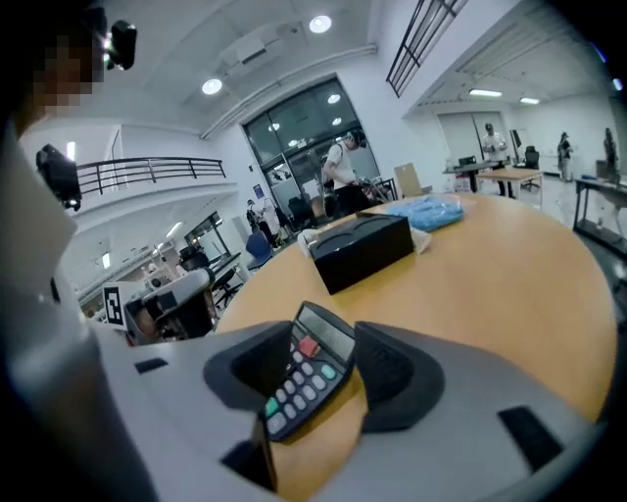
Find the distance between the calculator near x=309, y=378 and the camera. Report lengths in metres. approximately 0.125 metres
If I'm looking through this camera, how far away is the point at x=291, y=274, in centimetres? approximately 46.0 centimetres
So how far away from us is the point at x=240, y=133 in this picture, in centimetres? approximately 383.4 centimetres
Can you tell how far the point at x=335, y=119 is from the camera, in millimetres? approximately 3624 millimetres
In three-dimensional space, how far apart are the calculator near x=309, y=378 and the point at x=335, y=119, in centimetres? approximately 542.7 centimetres
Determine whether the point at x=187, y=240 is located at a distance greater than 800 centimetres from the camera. no
